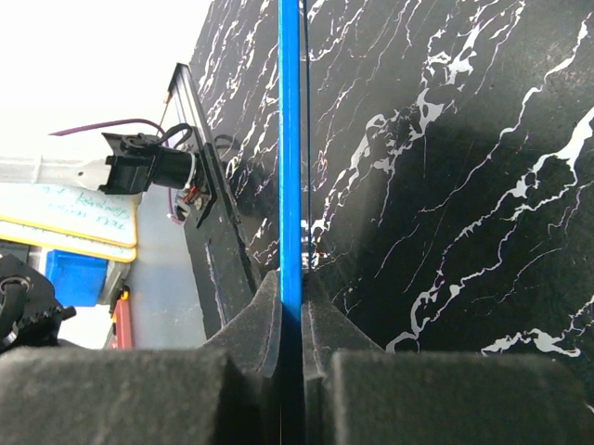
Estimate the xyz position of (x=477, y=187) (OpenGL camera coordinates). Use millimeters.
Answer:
(109, 21, -241)

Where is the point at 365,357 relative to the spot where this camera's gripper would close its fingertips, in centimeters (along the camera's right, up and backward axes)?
(1.3, 0.8, 11.5)

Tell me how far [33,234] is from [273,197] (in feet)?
1.996

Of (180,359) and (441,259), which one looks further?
(441,259)

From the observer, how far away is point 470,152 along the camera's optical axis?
0.248 metres

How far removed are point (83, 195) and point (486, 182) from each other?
91.8cm

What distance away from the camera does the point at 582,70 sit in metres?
0.203

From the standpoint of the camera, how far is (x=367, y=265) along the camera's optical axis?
1.007 ft

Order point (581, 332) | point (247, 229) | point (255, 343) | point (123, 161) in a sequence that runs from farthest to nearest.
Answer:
point (123, 161) → point (247, 229) → point (581, 332) → point (255, 343)

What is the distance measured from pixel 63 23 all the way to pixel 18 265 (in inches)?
22.93

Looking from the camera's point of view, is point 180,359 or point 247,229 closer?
point 180,359

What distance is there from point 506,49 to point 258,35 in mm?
382

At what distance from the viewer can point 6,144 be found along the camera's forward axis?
45.6 cm

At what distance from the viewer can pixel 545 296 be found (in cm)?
20.1

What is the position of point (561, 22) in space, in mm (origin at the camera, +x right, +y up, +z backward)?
(143, 108, -215)

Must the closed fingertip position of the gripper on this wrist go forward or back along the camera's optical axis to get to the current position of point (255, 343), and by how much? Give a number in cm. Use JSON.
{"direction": "back", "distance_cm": 6.9}

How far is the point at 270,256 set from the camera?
1.399 feet

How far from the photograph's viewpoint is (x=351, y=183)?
338 millimetres

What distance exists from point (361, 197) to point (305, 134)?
117mm

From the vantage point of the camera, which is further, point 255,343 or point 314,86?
point 314,86

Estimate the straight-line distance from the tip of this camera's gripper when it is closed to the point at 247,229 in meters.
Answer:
0.337

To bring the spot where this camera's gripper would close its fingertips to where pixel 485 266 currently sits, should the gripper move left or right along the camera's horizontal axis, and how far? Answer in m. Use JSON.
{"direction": "right", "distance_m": 0.115}

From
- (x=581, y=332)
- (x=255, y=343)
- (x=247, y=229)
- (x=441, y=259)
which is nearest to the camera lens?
(x=255, y=343)

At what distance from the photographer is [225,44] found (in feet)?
2.113

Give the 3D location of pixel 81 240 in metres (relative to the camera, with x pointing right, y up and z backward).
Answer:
(-0.461, -0.039, -0.856)

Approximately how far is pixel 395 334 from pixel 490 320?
0.229ft

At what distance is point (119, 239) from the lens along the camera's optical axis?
911 mm
